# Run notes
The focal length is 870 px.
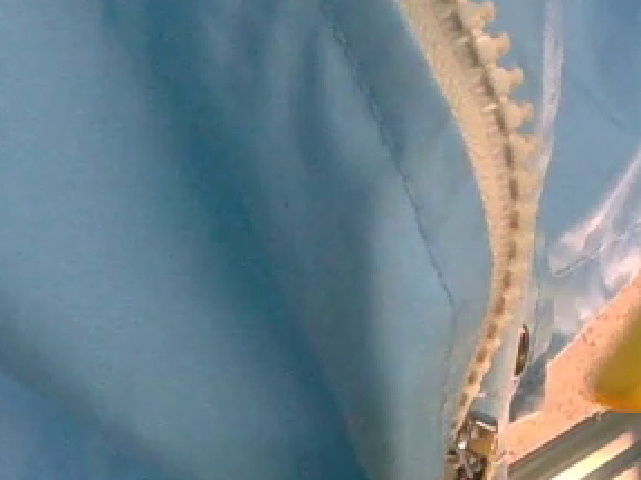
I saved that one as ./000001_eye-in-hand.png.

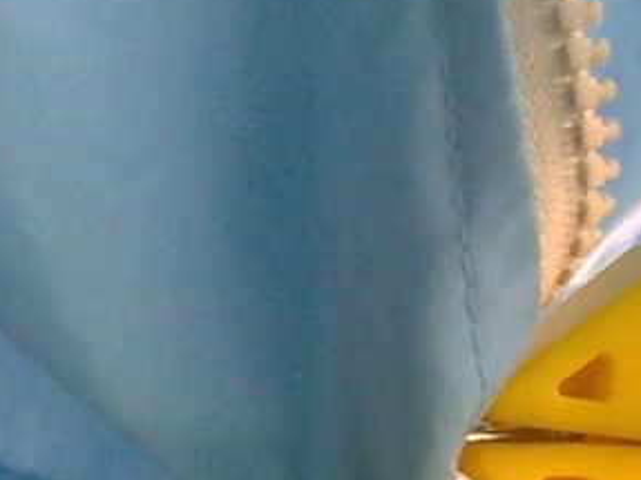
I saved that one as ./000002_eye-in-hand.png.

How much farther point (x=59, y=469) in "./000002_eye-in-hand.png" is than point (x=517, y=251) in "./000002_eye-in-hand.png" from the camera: 3.9 inches.
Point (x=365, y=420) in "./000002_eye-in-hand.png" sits 4.0 inches from the camera.
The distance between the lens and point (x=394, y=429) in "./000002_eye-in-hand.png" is 3.8 inches.
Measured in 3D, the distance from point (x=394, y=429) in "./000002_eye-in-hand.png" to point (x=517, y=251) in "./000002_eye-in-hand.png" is 0.9 inches.
